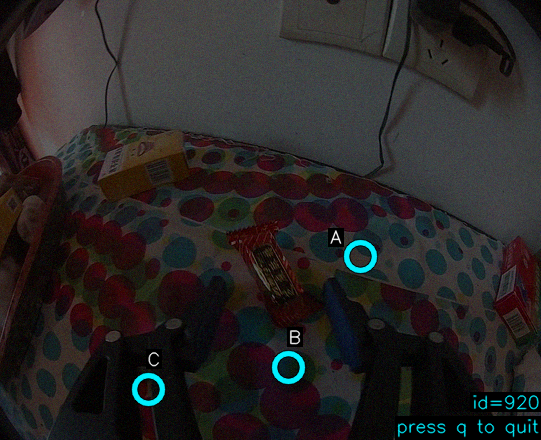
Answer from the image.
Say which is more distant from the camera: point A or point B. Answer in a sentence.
Point A is the more distant one.
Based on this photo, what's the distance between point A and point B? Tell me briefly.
Roughly 8.9 cm.
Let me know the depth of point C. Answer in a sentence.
The camera is 7.9 cm from point C.
